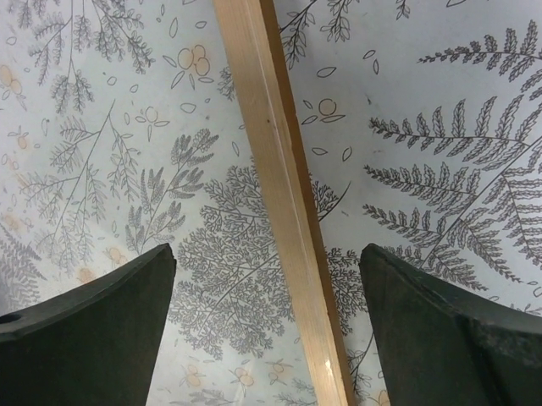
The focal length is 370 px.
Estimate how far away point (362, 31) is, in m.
0.14
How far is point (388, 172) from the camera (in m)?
0.15
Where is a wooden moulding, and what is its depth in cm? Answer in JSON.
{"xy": [246, 16], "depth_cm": 14.4}
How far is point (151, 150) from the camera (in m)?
0.20
